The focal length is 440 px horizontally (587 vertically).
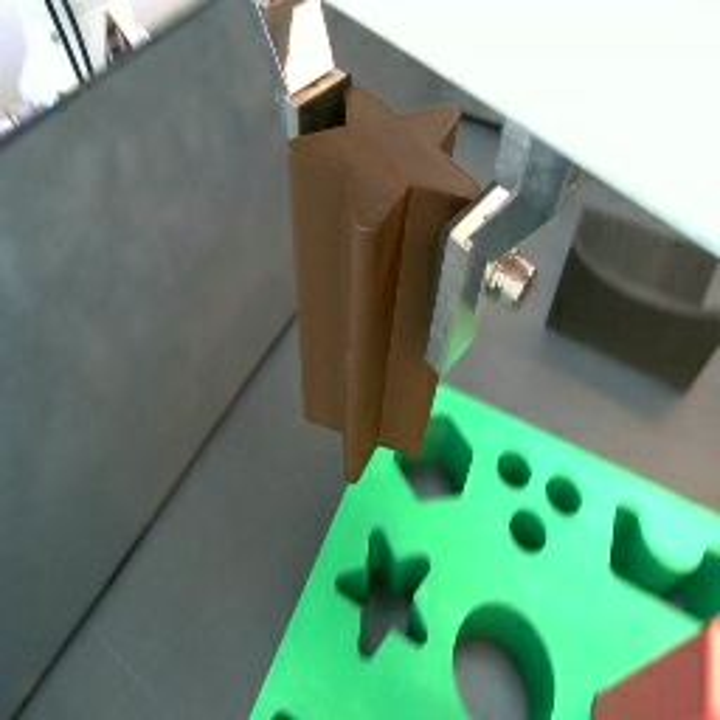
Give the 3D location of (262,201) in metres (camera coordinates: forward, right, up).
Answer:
(0.412, -0.083, 0.114)

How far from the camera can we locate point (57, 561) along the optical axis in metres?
0.291

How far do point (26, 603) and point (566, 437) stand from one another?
39.3cm

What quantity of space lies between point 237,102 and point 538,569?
1.232ft

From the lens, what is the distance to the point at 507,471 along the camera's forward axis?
0.997 feet

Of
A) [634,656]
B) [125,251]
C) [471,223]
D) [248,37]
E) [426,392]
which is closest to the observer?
[471,223]

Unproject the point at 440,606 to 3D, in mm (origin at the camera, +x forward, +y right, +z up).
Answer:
(247, 50, -103)

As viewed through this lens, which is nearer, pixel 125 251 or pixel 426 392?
pixel 426 392

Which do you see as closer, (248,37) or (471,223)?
(471,223)

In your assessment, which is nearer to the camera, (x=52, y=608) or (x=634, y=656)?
(x=634, y=656)

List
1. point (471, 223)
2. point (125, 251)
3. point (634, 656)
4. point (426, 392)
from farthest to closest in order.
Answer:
point (125, 251)
point (634, 656)
point (426, 392)
point (471, 223)

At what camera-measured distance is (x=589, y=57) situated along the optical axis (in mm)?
65

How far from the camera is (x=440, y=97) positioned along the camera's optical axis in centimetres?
58.7

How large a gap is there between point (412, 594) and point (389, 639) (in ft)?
0.184

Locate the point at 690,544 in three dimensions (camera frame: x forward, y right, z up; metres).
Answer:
(0.257, 0.199, -0.080)

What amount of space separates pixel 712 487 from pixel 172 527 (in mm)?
404

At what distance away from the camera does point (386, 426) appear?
0.172 metres

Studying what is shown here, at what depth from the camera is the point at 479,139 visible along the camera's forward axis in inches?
22.16

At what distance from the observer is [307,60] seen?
0.441ft

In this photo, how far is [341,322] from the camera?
0.143 m

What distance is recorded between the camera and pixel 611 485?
0.907 ft

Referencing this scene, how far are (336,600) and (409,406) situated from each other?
0.425 ft
